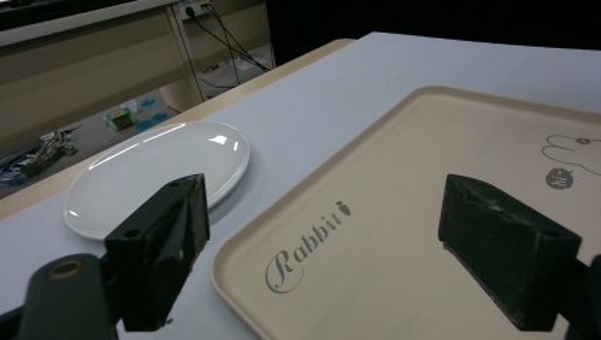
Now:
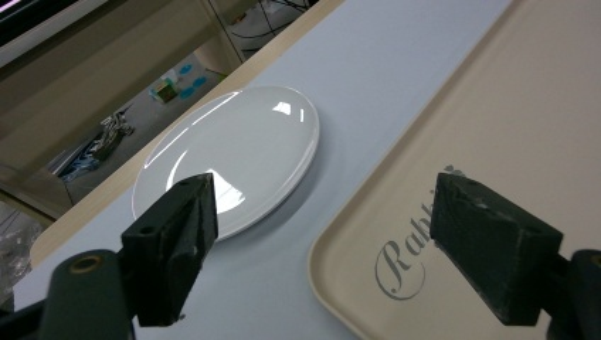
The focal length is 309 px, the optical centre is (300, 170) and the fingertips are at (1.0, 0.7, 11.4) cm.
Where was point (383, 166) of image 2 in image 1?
[290, 194]
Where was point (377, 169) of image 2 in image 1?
[285, 195]
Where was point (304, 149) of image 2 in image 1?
[231, 173]
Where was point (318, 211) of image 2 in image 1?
[232, 224]
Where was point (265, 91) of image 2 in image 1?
[208, 126]
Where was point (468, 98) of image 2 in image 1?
[366, 154]
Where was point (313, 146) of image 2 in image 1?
[241, 172]
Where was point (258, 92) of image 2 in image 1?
[202, 126]
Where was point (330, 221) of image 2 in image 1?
[238, 230]
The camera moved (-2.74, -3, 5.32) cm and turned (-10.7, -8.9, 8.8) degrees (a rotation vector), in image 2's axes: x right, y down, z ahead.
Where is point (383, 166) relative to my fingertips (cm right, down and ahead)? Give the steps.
In image 1: (290, 194)
Lens distortion: small
Corrected for the turn = (290, 194) rotated by (10.7, 8.9, -8.8) degrees = (338, 134)
Shift in x = 338 - 383 = -45 px
Pixels from centre = 338 - 300 = 38 px
Depth = (focal length × move right - pixels from centre × move ahead) / shift = (309 × (-2.74) - 38 × 5.32) / (-45) = (-846.66 - 202.16) / (-45) = -1048.82 / (-45) = 23.3 cm
Right of the camera = (x - centre x) × depth / focal length = (383 - 300) × 23.3 / 309 = 6.3 cm
Down from the camera = (y - centre y) × depth / focal length = (166 - 170) × 23.3 / 309 = -0.3 cm
Offset = (right, down, depth) - fingertips = (6.3, -0.3, 23.3) - (1.0, 0.7, 11.4) = (5.3, -1.0, 11.9) cm
Between the fingers? no
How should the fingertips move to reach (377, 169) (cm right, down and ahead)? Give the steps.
In image 1: (285, 195)
Lens distortion: small
Corrected for the turn = (285, 195) rotated by (10.7, 8.9, -8.8) degrees = (333, 136)
Shift in x = 333 - 377 = -44 px
Pixels from centre = 333 - 300 = 33 px
Depth = (focal length × move right - pixels from centre × move ahead) / shift = (309 × (-2.74) - 33 × 5.32) / (-44) = (-846.66 - 175.56) / (-44) = -1022.22 / (-44) = 23.2 cm
Right of the camera = (x - centre x) × depth / focal length = (377 - 300) × 23.2 / 309 = 5.8 cm
Down from the camera = (y - centre y) × depth / focal length = (169 - 170) × 23.2 / 309 = -0.1 cm
Offset = (right, down, depth) - fingertips = (5.8, -0.1, 23.2) - (1.0, 0.7, 11.4) = (4.8, -0.8, 11.8) cm
Between the fingers? no
